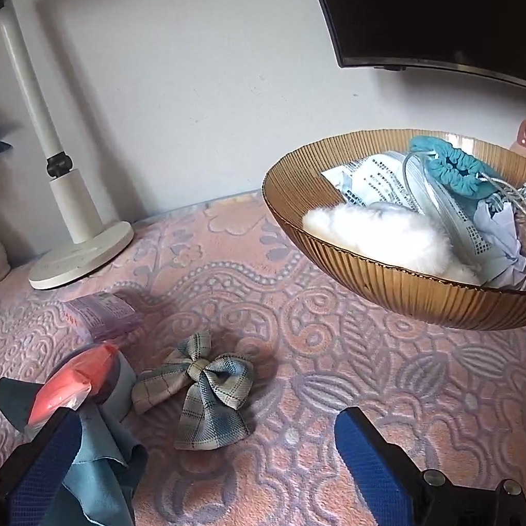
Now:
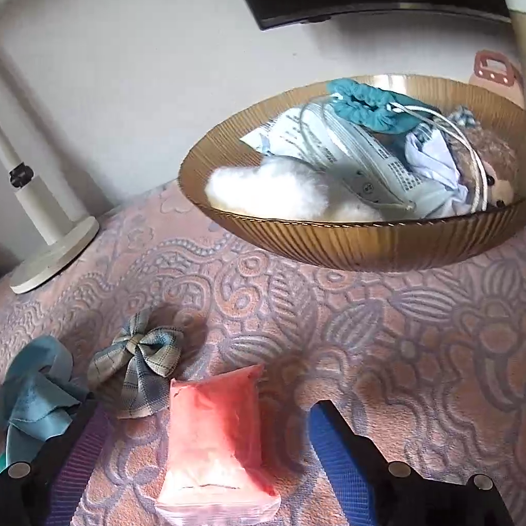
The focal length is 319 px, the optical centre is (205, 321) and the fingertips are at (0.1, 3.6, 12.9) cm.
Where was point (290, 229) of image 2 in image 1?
[411, 280]
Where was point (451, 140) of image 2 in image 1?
[519, 213]
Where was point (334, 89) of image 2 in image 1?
[431, 147]
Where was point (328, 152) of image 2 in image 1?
[414, 205]
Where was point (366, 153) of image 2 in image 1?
[449, 213]
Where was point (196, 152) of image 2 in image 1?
[278, 177]
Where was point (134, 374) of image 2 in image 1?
[198, 402]
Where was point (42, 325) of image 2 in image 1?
[67, 328]
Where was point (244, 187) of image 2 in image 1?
[370, 229]
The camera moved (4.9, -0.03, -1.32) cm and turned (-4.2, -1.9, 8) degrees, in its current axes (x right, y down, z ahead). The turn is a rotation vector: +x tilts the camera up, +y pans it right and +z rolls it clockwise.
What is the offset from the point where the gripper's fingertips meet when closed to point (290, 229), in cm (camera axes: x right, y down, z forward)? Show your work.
In image 1: (411, 280)
Lens distortion: too large to triangulate
Depth ≈ 11.3 cm
Right of the camera ≈ 3.2 cm
Down from the camera ≈ -3.4 cm
From the fingertips = (right, down, depth) − fingertips = (3.2, -3.4, 11.3) − (0.1, 3.6, 12.9) = (3.1, -7.0, -1.6) cm
Would the fingertips close on that exact spot? no
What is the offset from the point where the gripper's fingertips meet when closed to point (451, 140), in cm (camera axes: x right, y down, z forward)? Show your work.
In image 1: (519, 213)
Lens distortion: too large to triangulate
Depth ≈ 11.5 cm
Right of the camera ≈ 13.7 cm
Down from the camera ≈ -10.1 cm
From the fingertips = (right, down, depth) − fingertips = (13.7, -10.1, 11.5) − (0.1, 3.6, 12.9) = (13.6, -13.7, -1.4) cm
Would the fingertips close on that exact spot? no
